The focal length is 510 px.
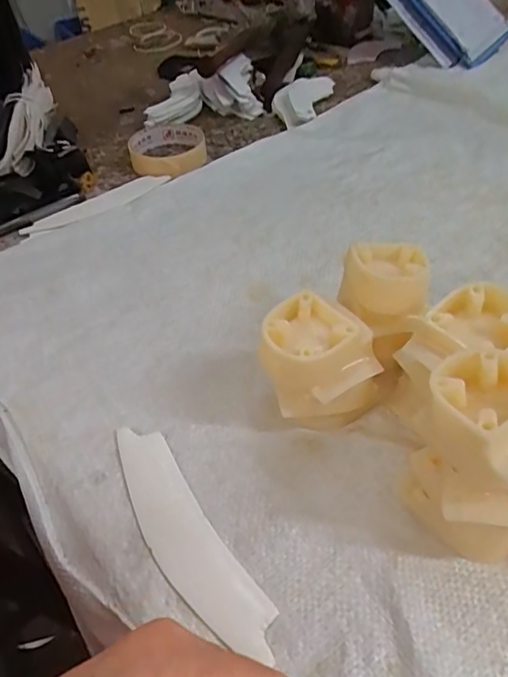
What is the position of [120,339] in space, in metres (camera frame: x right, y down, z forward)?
(-0.103, 0.001, 0.394)

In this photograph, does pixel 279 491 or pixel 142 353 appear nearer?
pixel 279 491

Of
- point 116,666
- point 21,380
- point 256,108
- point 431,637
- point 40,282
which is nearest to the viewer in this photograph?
point 116,666

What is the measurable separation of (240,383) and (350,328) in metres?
0.10

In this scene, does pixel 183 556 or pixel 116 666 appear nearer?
pixel 116 666

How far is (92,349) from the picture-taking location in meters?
0.39

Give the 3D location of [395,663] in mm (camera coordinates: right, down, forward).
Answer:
(66, 151, 239)

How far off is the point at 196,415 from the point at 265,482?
0.07 meters

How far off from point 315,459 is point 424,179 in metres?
0.35

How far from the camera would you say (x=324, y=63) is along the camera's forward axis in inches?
30.19

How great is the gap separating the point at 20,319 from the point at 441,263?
0.35 metres

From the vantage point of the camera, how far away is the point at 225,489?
303mm

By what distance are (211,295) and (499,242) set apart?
0.26 m

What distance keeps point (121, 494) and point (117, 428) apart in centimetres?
4.6

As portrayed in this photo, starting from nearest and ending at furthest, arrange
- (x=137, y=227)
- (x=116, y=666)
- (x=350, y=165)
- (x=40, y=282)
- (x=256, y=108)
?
(x=116, y=666) → (x=40, y=282) → (x=137, y=227) → (x=350, y=165) → (x=256, y=108)

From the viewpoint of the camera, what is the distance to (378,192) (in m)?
0.52

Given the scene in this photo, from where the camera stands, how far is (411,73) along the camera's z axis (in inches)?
26.72

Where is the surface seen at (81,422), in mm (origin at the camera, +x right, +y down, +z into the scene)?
(-114, 56, 340)

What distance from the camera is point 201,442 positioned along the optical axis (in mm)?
325

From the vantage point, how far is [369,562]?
10.67 inches

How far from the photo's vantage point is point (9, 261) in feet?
1.49

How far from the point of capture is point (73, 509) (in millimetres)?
301

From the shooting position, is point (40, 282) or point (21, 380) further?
point (40, 282)
